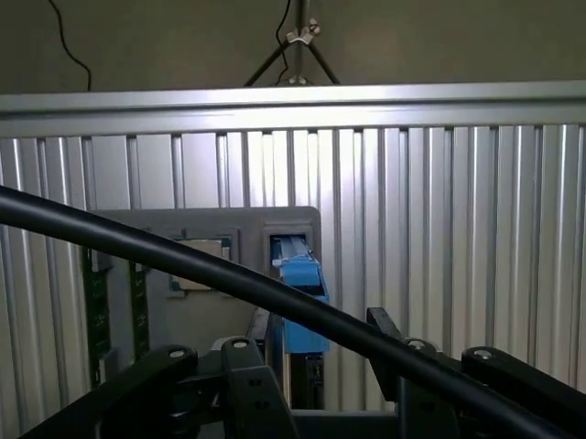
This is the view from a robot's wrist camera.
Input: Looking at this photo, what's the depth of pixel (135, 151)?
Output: approx. 0.317 metres
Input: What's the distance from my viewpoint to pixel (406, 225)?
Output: approx. 0.324 metres
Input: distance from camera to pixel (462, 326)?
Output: approx. 0.331 metres
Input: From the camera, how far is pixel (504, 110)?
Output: approx. 0.319 metres
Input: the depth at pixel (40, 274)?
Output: approx. 0.323 metres
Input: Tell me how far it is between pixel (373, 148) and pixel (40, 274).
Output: approx. 0.320 metres
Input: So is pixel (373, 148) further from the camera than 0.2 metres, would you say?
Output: yes
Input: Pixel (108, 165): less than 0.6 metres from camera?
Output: yes
